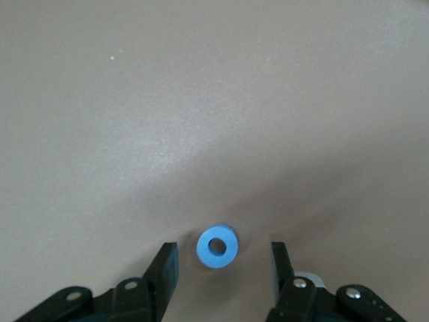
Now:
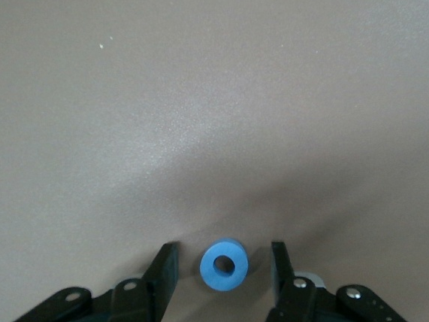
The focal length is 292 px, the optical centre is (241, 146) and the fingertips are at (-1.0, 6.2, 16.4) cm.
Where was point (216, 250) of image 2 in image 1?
[210, 233]
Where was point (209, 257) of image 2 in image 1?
[204, 240]
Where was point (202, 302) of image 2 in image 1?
[198, 278]
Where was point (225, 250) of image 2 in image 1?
[218, 234]
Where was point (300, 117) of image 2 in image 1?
[284, 121]
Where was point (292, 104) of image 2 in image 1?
[276, 110]
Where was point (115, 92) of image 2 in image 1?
[123, 97]
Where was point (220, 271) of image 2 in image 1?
[214, 251]
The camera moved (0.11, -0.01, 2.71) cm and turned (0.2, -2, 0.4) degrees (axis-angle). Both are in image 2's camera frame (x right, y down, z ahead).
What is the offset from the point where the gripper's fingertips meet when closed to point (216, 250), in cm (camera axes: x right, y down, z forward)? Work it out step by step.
In image 1: (210, 233)
Lens distortion: small
With the camera's turn undone = (210, 233) rotated by (-0.2, 2, -0.4) degrees = (221, 234)
Shift in y = 234 − 250 = -16 px
Pixels from centre = 234 − 146 = 88 px
Depth = (focal length × move down − pixels from centre × move ahead) / shift = (292 × (-0.01) − 88 × 2.71) / (-16) = (-2.92 − 238.48) / (-16) = -241.4 / (-16) = 15.1 cm
Right of the camera = (x − centre x) × depth / focal length = (216 − 241) × 15.1 / 292 = -1.3 cm
Down from the camera = (y − centre y) × depth / focal length = (250 − 146) × 15.1 / 292 = 5.4 cm
From the fingertips = (right, down, depth) − fingertips = (-1.3, 5.4, 15.1) − (-1.0, 6.2, 16.4) = (-0.3, -0.8, -1.3) cm
Is that point where the fingertips would close? yes
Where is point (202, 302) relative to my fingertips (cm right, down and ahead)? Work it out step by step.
In image 1: (198, 278)
Lens distortion: small
With the camera's turn undone = (198, 278) rotated by (-0.2, 2, -0.4) degrees = (209, 279)
Shift in y = 279 − 302 = -23 px
Pixels from centre = 279 − 146 = 133 px
Depth = (focal length × move down − pixels from centre × move ahead) / shift = (292 × (-0.01) − 133 × 2.71) / (-23) = (-2.92 − 360.43) / (-23) = -363.35 / (-23) = 15.8 cm
Right of the camera = (x − centre x) × depth / focal length = (202 − 241) × 15.8 / 292 = -2.1 cm
Down from the camera = (y − centre y) × depth / focal length = (302 − 146) × 15.8 / 292 = 8.4 cm
From the fingertips = (right, down, depth) − fingertips = (-2.1, 8.4, 15.8) − (-1.0, 6.2, 16.4) = (-1.1, 2.2, -0.6) cm
Is that point where the fingertips would close? no
